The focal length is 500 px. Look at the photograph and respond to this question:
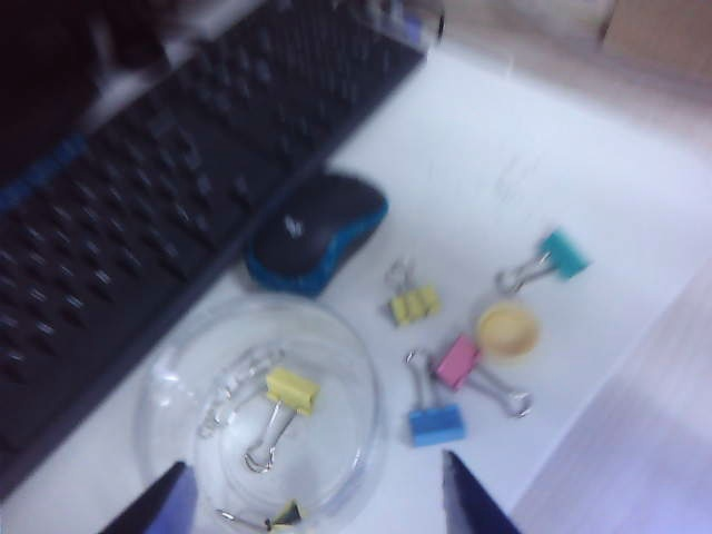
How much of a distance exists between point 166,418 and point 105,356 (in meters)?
0.046

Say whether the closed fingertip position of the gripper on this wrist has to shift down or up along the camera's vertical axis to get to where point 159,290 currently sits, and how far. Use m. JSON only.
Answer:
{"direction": "up", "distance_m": 0.025}

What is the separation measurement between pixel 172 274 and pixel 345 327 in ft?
0.337

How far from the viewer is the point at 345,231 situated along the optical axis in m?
0.283

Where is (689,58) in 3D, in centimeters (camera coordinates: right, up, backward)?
(27.1, 17.6, -42.3)

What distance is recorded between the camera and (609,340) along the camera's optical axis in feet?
0.884

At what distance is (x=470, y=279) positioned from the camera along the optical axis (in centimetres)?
29.5

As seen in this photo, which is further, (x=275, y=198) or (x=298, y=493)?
(x=275, y=198)

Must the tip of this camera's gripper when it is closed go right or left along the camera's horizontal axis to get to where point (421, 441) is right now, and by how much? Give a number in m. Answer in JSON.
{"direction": "right", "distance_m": 0.036}

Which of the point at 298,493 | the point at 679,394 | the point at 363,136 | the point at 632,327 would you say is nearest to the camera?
the point at 298,493

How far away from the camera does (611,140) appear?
34.1 cm

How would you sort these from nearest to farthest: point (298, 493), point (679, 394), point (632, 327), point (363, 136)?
point (298, 493)
point (632, 327)
point (679, 394)
point (363, 136)

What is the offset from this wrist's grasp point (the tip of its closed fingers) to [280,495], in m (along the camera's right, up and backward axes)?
(-0.031, -0.071, -0.148)

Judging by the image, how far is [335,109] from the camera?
349mm

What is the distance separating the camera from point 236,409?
26.6 cm

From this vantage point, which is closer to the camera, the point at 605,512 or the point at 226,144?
the point at 605,512

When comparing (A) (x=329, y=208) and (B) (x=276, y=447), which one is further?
(A) (x=329, y=208)

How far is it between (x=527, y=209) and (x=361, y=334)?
0.434 feet

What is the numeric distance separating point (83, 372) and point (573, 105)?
35.3cm

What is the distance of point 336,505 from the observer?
0.785 feet

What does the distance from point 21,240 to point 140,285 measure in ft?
0.260

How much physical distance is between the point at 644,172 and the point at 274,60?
0.265m

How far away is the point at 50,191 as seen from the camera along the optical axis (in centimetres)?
31.2

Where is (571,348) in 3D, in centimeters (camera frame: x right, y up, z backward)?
(10.9, -4.3, -26.9)

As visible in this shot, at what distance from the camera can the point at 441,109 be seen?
0.369 metres

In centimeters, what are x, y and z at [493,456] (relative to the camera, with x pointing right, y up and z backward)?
(6.2, -9.1, -24.5)

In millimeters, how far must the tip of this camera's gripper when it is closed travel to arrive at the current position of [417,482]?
164
